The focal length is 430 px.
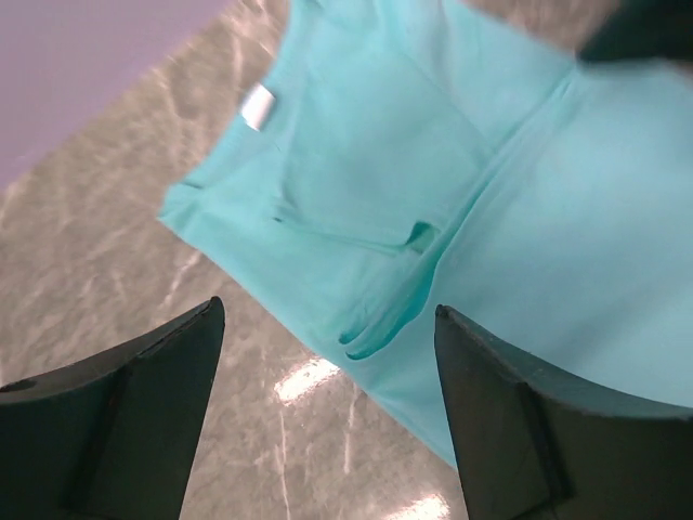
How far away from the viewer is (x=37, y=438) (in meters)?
0.06

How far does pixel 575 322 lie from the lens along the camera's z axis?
0.25 metres

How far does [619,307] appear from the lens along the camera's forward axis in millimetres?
248

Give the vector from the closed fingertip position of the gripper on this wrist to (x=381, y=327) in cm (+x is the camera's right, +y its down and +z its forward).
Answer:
(2.9, 2.3, 11.9)

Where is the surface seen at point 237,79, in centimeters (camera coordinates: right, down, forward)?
(-8.2, -13.9, 32.1)

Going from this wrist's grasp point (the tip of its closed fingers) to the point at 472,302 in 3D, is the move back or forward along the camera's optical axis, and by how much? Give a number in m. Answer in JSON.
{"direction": "forward", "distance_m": 0.113}

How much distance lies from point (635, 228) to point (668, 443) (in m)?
0.25

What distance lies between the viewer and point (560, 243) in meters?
0.26

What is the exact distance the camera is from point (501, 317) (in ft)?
0.85

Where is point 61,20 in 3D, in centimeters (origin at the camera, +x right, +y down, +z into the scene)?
(-20.0, -17.1, 29.6)

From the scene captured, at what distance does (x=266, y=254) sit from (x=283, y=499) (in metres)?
0.17

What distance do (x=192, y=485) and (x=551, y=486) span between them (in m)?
0.29

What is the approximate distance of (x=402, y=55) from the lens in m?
0.29

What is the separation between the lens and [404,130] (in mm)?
289

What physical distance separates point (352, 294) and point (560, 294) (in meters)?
0.13

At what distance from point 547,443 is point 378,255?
0.22 meters

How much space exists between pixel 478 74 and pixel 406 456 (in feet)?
0.83

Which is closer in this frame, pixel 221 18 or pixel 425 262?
pixel 425 262

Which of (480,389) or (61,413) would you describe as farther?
(480,389)

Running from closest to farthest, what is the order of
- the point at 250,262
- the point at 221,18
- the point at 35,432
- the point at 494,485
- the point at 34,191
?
the point at 35,432 < the point at 494,485 < the point at 250,262 < the point at 221,18 < the point at 34,191

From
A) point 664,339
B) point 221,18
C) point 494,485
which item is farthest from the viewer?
point 221,18

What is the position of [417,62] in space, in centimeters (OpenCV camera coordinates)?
(5.0, -13.9, 29.2)

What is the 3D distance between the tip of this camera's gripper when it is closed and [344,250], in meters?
0.14

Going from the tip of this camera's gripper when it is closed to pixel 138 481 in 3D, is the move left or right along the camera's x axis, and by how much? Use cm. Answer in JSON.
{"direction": "left", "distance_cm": 3.8}

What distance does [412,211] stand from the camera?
28.1cm

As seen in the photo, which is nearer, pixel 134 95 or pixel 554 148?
pixel 554 148

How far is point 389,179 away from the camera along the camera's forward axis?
0.29 metres
